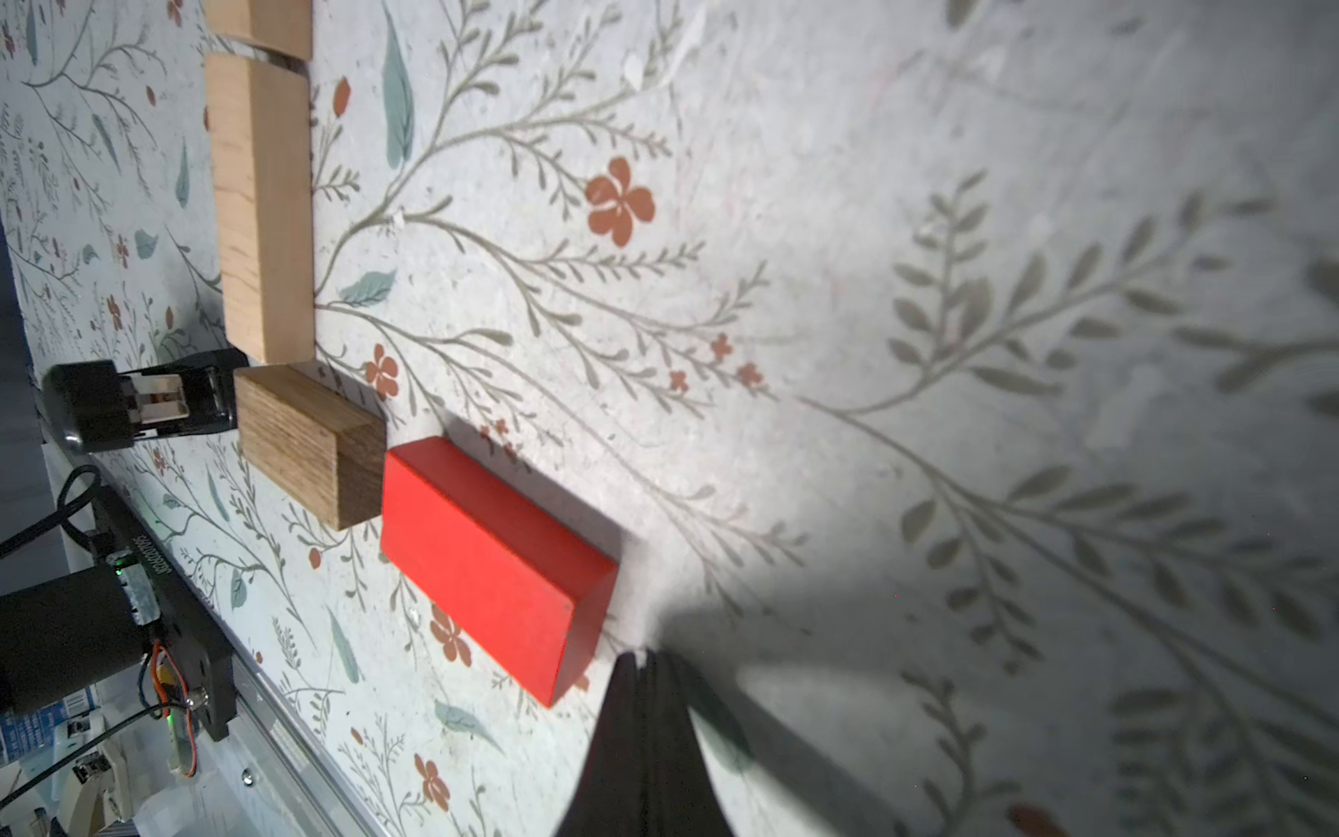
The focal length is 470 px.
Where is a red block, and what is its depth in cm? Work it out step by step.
Pixel: (493, 559)
Opposite edges: (441, 609), (538, 506)
Apparent span = sqrt((538 - 441)**2 + (609 - 506)**2) = 141 px
True span ~ 3.2 cm
Depth = focal length * true span / apparent span = 470 * 3.2 / 141 = 10.7 cm
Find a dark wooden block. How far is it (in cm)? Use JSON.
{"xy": [305, 441], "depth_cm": 13.4}
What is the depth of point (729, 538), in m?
0.088
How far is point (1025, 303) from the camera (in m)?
0.060
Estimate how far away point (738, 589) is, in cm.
8.9
